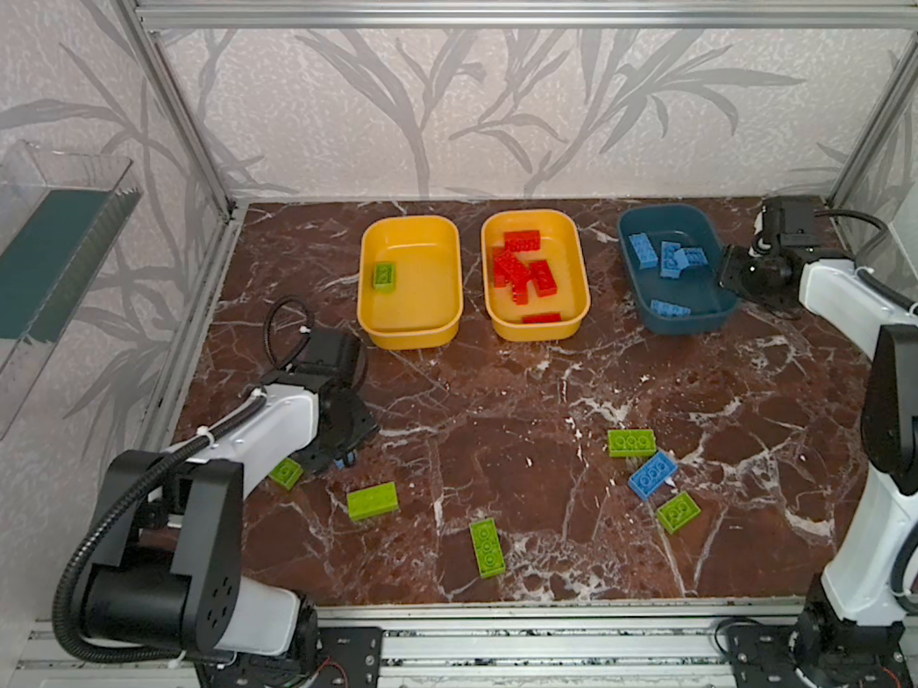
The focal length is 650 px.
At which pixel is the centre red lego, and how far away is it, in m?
(503, 261), 1.072 m
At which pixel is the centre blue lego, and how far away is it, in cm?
(651, 475), 88.1 cm
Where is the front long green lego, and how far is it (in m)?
(485, 540), 0.825 m
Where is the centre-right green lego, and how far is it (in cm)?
(622, 443), 90.8 cm
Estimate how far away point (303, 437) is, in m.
0.644
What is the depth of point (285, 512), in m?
0.865
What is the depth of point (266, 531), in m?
0.853
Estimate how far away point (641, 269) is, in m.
1.132
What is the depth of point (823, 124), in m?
1.147
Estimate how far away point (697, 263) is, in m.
1.091
